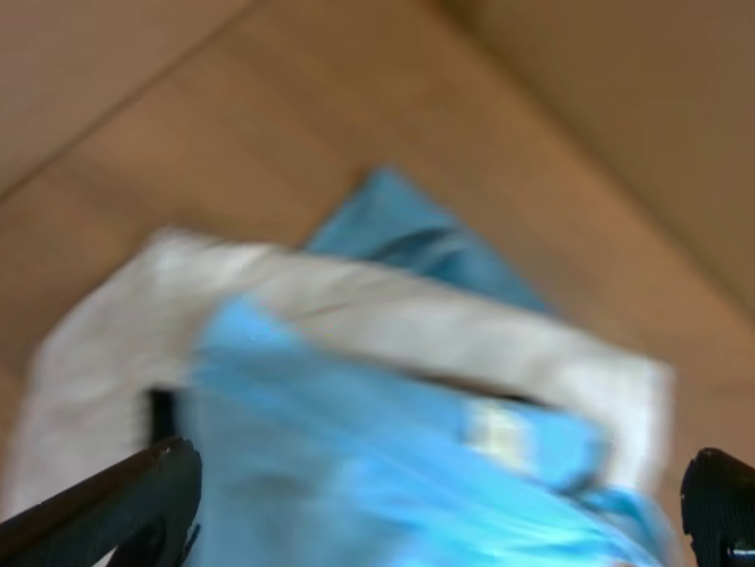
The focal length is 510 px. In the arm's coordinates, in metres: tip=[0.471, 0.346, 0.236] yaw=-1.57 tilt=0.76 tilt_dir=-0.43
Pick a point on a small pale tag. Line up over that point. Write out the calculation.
Small pale tag: at (500, 432)
Where the gripper would land: (328, 428)
Offset right in the picture ≈ 0.070 m
Offset up in the picture ≈ -0.002 m
Picture right, in the arm's axes = (cos(yaw), sin(yaw)) = (cos(-1.57), sin(-1.57)) = (0.001, -1.000)
Picture up, in the arm's axes = (-sin(yaw), cos(yaw)) = (1.000, 0.001)
Move = offset right × picture right + offset up × picture up = 0.070 × (0.001, -1.000) + (-0.002) × (1.000, 0.001) = (-0.002, -0.070) m
Target = tip + move = (0.471, 0.346) + (-0.002, -0.070) = (0.469, 0.276) m
Distance to move = √((-0.002)² + (-0.070)²) = 0.070 m
Lined up before moving (within 0.02 m)? 0.070 ≥ 0.02, so no
